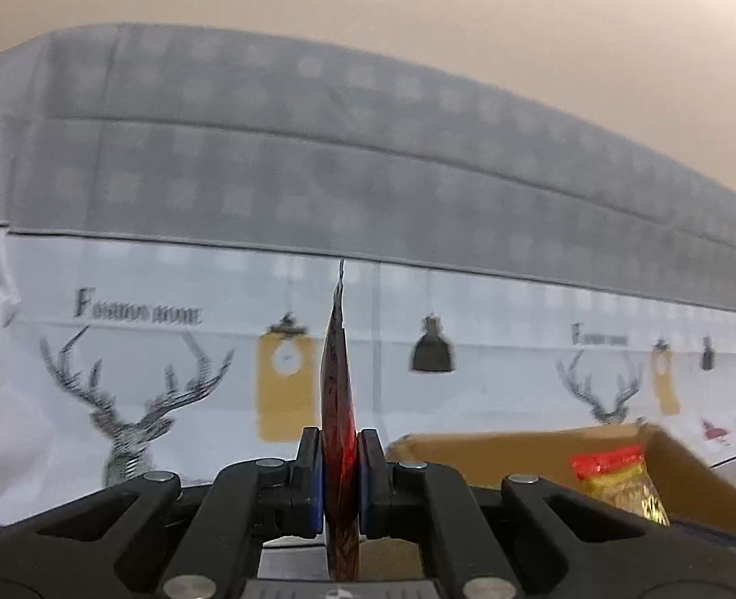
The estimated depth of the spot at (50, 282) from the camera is 43.2 cm.
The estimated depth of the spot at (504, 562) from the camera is 6.8 cm.
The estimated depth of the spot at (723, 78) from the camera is 91.4 cm.
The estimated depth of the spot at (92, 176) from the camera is 45.8 cm.
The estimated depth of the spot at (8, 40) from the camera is 51.5 cm.
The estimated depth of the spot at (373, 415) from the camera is 53.5 cm.
